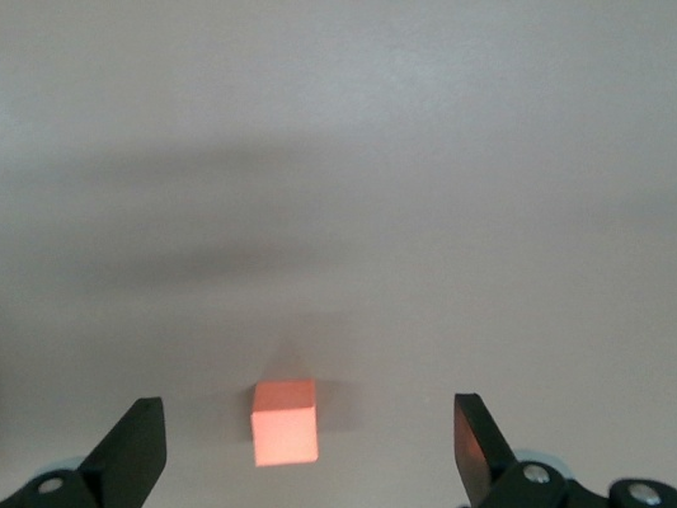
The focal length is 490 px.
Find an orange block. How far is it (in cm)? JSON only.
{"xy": [286, 421], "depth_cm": 48.6}
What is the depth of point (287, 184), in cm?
49.3
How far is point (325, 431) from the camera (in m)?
0.556
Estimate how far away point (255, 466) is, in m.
0.560
